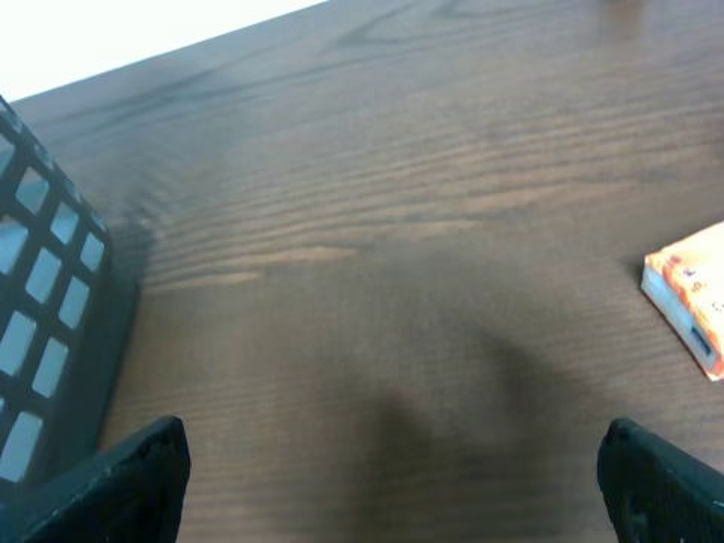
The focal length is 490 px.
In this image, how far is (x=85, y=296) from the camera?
0.867 ft

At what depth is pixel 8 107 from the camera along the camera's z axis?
0.240 m

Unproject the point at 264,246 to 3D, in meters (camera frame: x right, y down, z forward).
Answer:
(-0.061, -0.016, 0.315)

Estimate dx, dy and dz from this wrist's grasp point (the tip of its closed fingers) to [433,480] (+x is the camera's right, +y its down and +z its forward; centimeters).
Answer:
(2.6, 5.3, 10.8)

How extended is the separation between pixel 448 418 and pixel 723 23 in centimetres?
32.4

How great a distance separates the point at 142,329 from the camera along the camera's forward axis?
30.5 cm

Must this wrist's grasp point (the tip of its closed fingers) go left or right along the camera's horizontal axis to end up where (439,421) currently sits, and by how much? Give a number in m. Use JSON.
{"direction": "right", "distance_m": 0.030}

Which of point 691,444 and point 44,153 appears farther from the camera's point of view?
point 44,153

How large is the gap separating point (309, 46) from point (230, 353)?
31.3 cm

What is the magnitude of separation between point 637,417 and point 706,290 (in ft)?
0.190

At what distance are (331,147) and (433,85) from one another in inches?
3.59

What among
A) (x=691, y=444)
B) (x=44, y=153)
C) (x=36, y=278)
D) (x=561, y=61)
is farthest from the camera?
(x=561, y=61)

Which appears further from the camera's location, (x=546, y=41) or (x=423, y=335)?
(x=546, y=41)

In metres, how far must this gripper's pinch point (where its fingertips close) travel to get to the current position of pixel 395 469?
0.127

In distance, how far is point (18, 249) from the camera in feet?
0.732

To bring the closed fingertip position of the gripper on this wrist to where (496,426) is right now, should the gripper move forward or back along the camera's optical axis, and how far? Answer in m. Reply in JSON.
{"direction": "forward", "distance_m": 0.113}

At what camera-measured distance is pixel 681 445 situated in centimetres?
18.2

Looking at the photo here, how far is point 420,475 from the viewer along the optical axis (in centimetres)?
20.6

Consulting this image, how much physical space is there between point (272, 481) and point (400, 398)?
69 millimetres

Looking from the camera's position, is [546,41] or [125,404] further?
[546,41]

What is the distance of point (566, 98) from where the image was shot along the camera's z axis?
314 millimetres

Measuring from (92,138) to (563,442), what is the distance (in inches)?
18.68

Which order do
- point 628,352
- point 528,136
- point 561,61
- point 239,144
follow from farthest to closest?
point 239,144 → point 561,61 → point 528,136 → point 628,352

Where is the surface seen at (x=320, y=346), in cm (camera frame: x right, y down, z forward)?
(-2.1, 3.9, 25.9)

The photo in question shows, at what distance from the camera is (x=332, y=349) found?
256 millimetres

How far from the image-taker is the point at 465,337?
0.237m

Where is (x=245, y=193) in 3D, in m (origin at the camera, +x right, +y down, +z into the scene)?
(-0.082, -0.055, 0.353)
